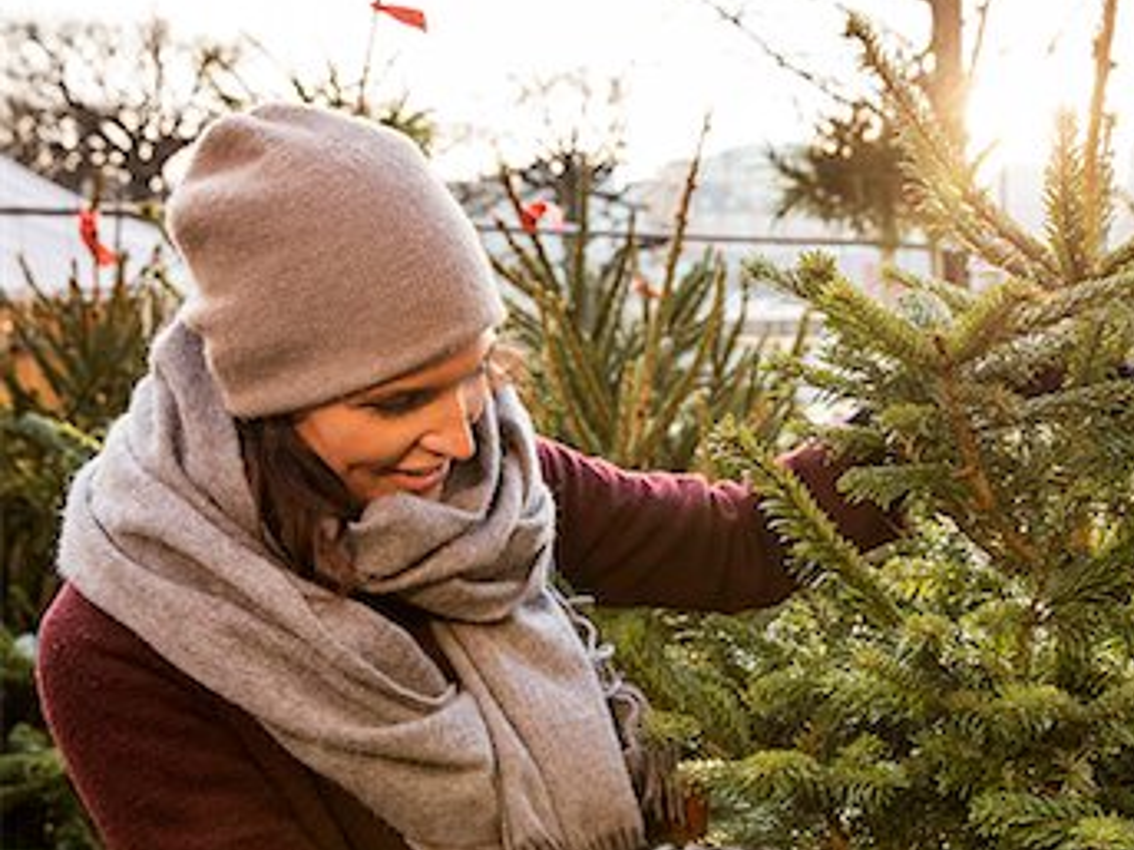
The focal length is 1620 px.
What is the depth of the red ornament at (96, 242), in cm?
426.6
